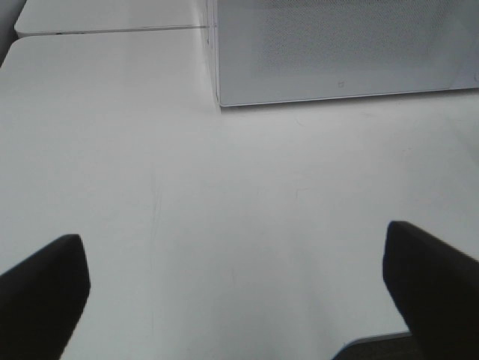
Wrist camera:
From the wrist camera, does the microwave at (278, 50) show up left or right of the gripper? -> Right.
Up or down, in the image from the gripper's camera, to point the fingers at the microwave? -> Up.
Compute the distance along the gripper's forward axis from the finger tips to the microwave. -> 0.397 m.
